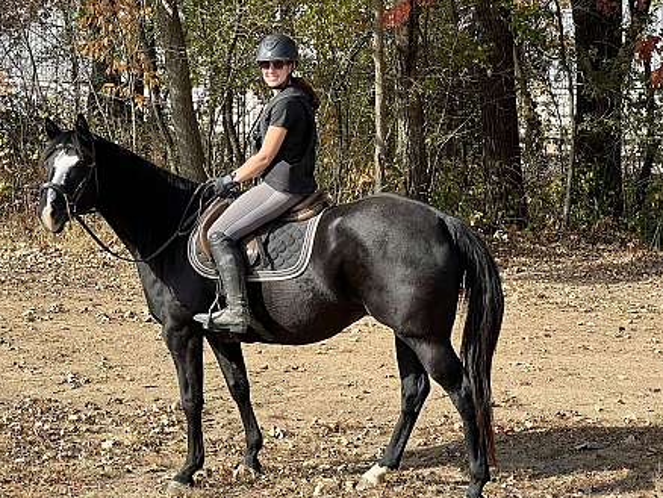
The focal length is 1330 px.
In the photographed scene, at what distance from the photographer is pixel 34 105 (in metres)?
17.3

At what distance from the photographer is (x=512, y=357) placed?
33.6ft

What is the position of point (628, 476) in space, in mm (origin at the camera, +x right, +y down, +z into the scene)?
(1561, 1192, 7001)

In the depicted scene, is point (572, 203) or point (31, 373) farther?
point (572, 203)

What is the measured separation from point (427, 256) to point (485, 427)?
2.92 feet

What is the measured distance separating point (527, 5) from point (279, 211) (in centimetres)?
1125

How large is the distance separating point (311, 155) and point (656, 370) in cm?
425

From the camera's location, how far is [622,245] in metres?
16.4

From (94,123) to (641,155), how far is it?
710cm

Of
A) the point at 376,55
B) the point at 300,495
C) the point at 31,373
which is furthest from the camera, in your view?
the point at 376,55

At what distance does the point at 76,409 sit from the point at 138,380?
2.96ft

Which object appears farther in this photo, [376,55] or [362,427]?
[376,55]

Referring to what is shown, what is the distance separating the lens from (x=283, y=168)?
6596mm

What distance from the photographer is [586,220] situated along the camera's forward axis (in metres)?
17.2

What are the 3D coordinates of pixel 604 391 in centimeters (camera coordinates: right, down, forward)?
(187, 97, 912)

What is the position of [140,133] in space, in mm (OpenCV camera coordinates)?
(-2478, -1489, 17122)

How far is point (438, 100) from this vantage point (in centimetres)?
1705

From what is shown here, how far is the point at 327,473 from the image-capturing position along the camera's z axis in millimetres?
7163

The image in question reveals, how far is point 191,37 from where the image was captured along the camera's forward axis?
16551 mm

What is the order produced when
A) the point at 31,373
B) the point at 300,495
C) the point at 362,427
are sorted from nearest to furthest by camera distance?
the point at 300,495, the point at 362,427, the point at 31,373

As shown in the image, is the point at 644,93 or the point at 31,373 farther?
the point at 644,93

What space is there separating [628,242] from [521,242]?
4.31 feet

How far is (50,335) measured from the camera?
1109 cm
